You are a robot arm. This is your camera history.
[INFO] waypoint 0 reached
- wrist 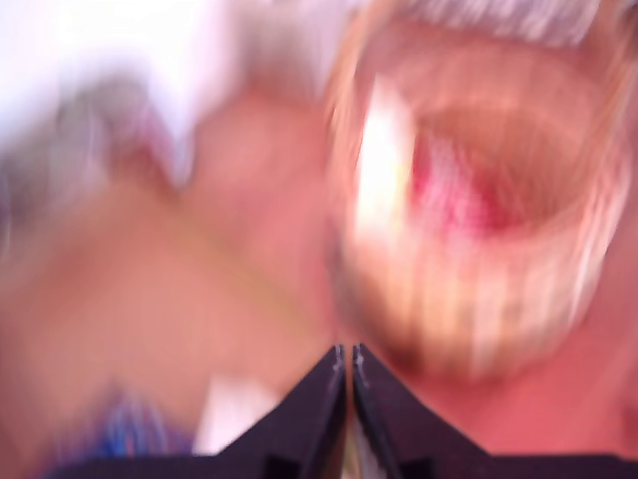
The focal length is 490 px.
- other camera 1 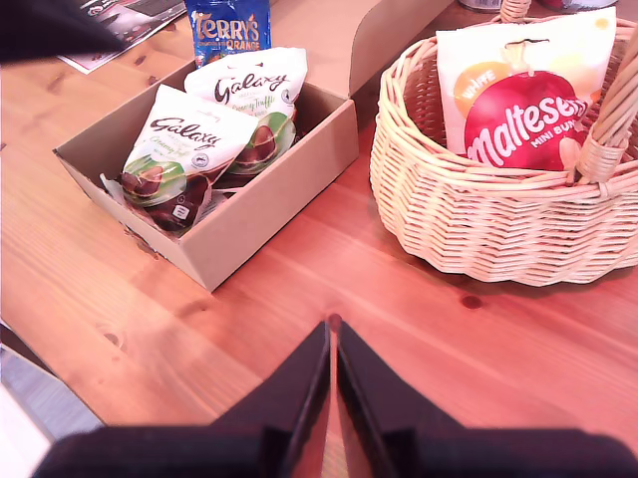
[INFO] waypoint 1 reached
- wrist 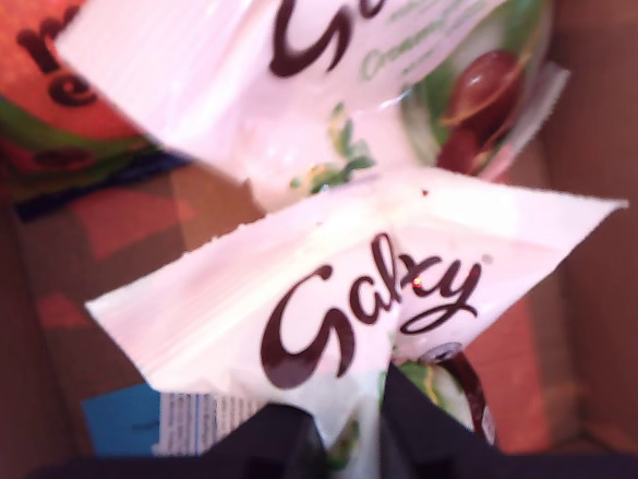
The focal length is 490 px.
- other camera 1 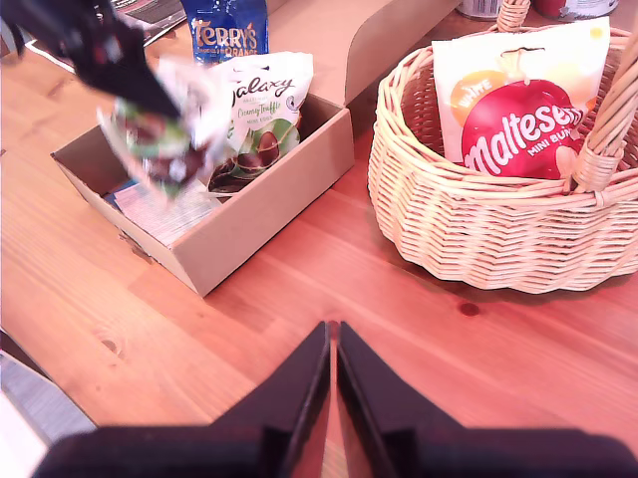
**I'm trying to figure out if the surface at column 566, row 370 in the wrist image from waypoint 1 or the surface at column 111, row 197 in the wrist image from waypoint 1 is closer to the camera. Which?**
surface at column 111, row 197 in the wrist image from waypoint 1

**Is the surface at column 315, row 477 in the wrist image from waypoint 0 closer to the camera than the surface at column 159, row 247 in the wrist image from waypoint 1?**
yes

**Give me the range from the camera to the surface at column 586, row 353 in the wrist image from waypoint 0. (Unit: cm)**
28.6

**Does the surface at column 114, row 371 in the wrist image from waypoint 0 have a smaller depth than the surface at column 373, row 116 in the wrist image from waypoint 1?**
no

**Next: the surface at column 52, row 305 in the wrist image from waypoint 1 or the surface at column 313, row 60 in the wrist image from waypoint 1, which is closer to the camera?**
surface at column 313, row 60 in the wrist image from waypoint 1

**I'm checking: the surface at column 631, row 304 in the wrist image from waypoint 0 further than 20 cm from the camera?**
yes

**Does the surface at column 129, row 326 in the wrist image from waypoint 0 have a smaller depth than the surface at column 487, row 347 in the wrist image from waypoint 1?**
no

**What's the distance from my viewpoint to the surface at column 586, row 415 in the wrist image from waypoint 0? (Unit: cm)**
26.8

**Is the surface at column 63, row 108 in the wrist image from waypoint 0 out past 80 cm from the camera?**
no

